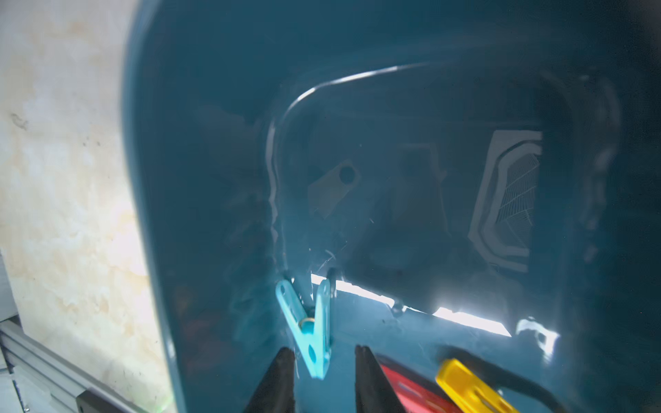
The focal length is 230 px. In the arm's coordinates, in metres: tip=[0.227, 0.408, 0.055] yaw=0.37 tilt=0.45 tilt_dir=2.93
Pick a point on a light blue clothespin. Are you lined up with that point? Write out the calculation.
Light blue clothespin: pixel (311, 330)
Spot straight below the gripper: (351, 299)
Error right in the image ~ -0.019 m
Error up in the image ~ -0.016 m
Image right, in the arm's axes = (cos(yaw), sin(yaw)) = (cos(0.37), sin(0.37)) = (0.932, 0.362)
Image up, in the arm's axes = (-sin(yaw), cos(yaw)) = (-0.362, 0.932)
Move = error right * image right + error up * image up = -0.019 * (0.932, 0.362) + (-0.016) * (-0.362, 0.932) = (-0.012, -0.022) m
Target = tip + move = (0.227, 0.408) + (-0.012, -0.022) = (0.215, 0.386) m
Distance to move = sqrt((-0.012)**2 + (-0.022)**2) = 0.025 m
Lined up (within 0.02 m)? 0.025 >= 0.02, so no
